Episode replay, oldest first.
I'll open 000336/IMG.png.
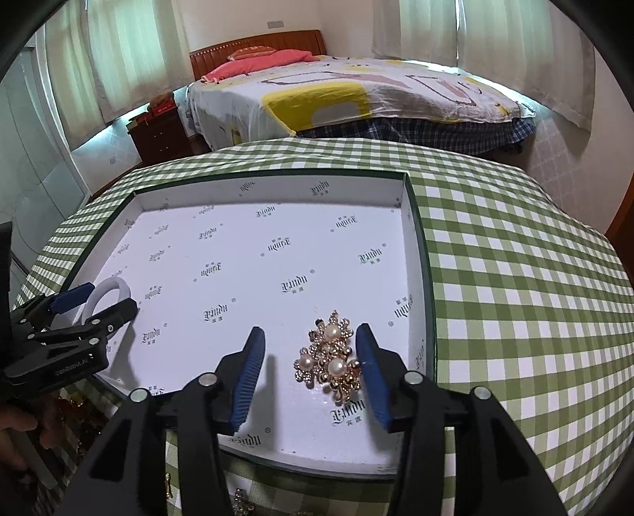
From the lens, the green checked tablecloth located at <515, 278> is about 5.8 inches away.
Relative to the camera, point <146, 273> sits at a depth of 7.7 inches.
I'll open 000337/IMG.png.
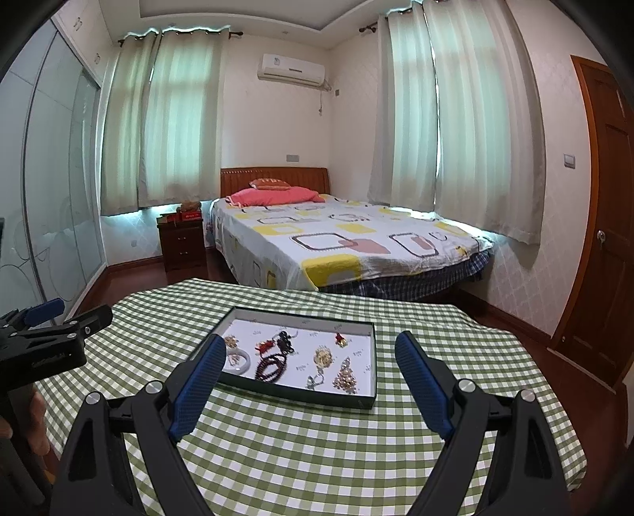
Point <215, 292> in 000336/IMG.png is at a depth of 6.8 inches.
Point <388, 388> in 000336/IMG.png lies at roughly 2.8 inches from the camera.
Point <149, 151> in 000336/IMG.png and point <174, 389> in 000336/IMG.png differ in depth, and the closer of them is point <174, 389> in 000336/IMG.png.
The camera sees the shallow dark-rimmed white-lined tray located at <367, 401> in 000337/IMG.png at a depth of 12.8 inches.
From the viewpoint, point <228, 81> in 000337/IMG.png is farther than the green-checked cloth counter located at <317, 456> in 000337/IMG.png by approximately 69.2 inches.
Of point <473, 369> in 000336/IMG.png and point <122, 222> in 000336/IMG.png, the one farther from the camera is point <122, 222> in 000336/IMG.png.
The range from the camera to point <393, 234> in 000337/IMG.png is 47.5 inches.
